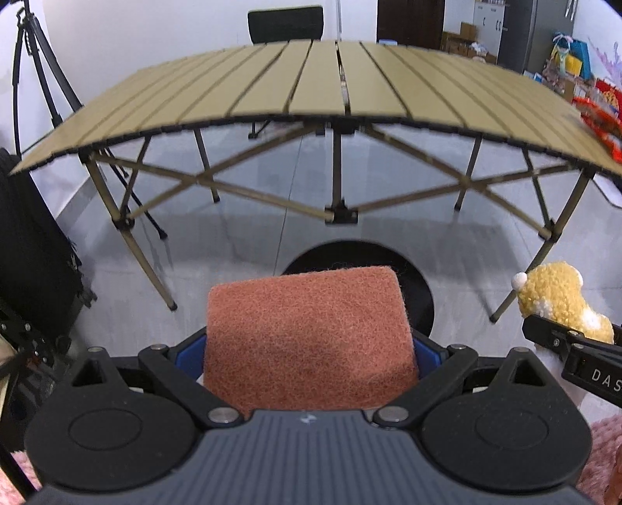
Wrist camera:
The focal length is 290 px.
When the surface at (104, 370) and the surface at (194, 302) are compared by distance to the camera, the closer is the surface at (104, 370).
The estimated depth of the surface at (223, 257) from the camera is 78.4 centimetres.
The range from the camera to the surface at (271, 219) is 87.1 centimetres.
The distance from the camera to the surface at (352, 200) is 91.3 centimetres.
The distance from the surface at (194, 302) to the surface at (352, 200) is 56.9 centimetres.
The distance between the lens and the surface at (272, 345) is 12.0 centimetres.
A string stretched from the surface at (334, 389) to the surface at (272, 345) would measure 3.2 centimetres.
